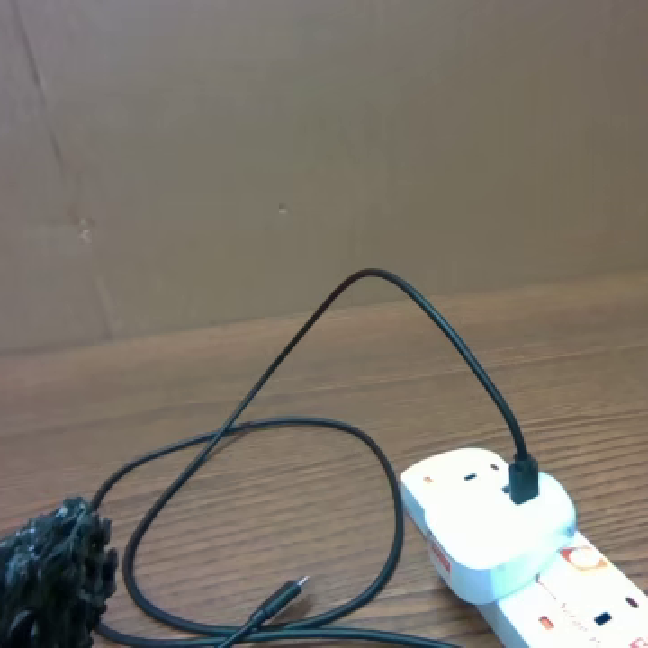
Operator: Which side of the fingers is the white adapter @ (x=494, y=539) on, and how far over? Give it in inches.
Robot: Probably 1.6 in to the right.
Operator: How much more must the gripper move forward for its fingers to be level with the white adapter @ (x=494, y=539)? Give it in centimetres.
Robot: Roughly 12.7 cm.
